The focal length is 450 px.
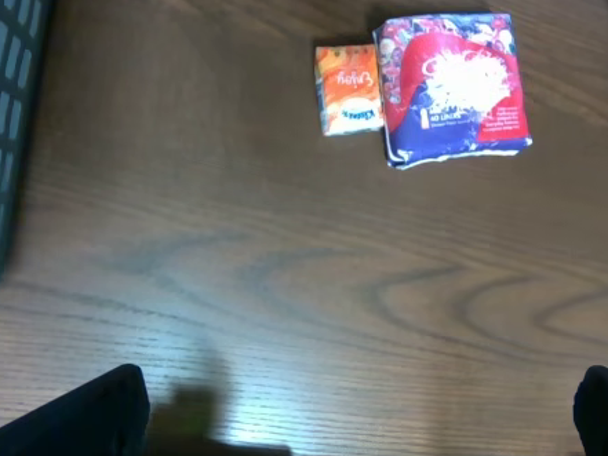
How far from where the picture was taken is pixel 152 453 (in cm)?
40.2

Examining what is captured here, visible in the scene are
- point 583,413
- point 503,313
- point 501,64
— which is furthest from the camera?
point 503,313

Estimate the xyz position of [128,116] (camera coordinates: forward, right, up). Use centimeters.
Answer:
(39.9, -14.7, 9.4)

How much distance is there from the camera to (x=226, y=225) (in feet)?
1.34

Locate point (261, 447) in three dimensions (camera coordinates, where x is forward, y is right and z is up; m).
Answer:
(0.414, -0.038, -0.201)

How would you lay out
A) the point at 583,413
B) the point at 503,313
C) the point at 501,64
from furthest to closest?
the point at 503,313 > the point at 501,64 > the point at 583,413

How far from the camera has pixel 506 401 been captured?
0.45m

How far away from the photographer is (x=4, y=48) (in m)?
0.30

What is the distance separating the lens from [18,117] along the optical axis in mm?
358

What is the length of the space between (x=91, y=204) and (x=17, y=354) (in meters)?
0.13

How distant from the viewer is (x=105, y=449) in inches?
3.45

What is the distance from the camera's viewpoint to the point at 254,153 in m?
0.41

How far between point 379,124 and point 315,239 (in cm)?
12.0

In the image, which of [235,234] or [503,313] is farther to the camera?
[503,313]

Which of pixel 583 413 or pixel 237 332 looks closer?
pixel 583 413

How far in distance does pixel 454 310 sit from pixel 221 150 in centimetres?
27.3

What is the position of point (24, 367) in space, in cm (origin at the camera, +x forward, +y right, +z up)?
(39.0, -22.5, -11.3)

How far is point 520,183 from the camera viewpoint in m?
0.45

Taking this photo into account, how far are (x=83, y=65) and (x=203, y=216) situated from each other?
157 mm

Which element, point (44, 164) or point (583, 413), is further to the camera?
point (44, 164)

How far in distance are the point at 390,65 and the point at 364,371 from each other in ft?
0.93

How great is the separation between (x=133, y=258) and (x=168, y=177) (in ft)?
0.25

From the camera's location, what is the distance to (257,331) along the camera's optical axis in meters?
0.41
